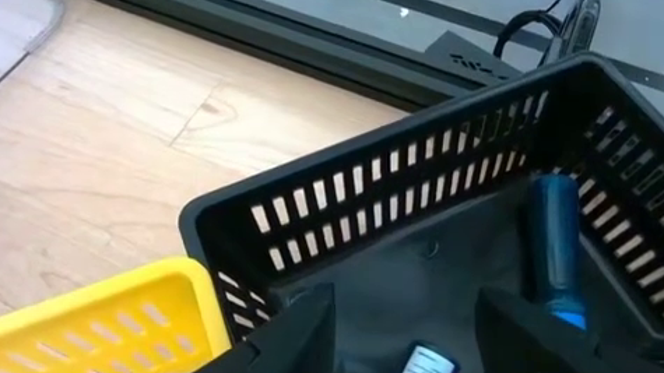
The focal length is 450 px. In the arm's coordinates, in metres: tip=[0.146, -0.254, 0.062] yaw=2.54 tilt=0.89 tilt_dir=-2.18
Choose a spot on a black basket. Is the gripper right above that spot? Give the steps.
Black basket: at (471, 229)
Spot straight below the gripper: (387, 362)
Offset right in the picture ≈ 0.036 m
Offset up in the picture ≈ 0.054 m
Picture right, in the arm's axes = (cos(yaw), sin(yaw)) = (cos(2.54), sin(2.54)) = (-0.824, 0.566)
Picture up, in the arm's axes = (-sin(yaw), cos(yaw)) = (-0.566, -0.824)
Move = offset right × picture right + offset up × picture up = 0.036 × (-0.824, 0.566) + 0.054 × (-0.566, -0.824) = (-0.060, -0.024) m
Target = tip + move = (0.146, -0.254) + (-0.060, -0.024) = (0.086, -0.278) m
Distance to move = √((-0.060)² + (-0.024)²) = 0.065 m
Lined up (within 0.02 m)? 0.065 ≥ 0.02, so no
